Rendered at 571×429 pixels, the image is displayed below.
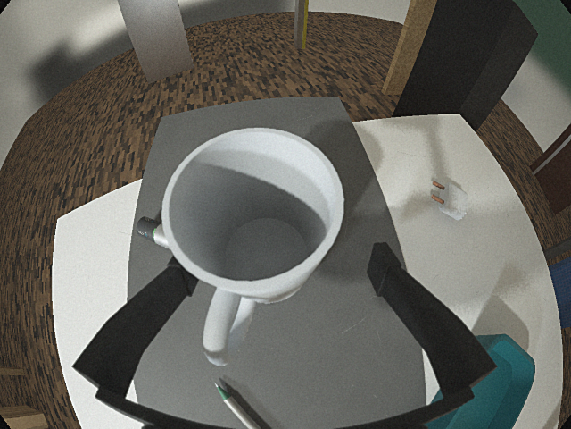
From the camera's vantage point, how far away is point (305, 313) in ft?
0.479

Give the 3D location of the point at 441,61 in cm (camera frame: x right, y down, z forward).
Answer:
(72.8, -71.5, 64.5)

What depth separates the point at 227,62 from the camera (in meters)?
1.690

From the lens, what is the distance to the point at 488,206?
0.625ft

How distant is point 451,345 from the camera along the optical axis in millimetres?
59

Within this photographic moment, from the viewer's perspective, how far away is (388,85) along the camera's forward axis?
1.387 metres

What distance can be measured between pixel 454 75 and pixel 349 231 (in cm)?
105.1

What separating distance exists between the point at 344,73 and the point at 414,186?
1.903m

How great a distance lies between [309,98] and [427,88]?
3.325 feet

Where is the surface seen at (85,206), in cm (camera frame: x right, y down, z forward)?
(-24.1, -0.9, 18.1)

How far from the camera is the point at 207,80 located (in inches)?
60.16

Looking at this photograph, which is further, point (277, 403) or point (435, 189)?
point (435, 189)

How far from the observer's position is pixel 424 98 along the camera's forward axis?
859mm

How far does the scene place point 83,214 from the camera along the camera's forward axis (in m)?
0.177

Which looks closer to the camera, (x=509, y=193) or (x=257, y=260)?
(x=257, y=260)

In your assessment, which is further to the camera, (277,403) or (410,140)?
(410,140)

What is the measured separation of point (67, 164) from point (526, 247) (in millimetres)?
2505
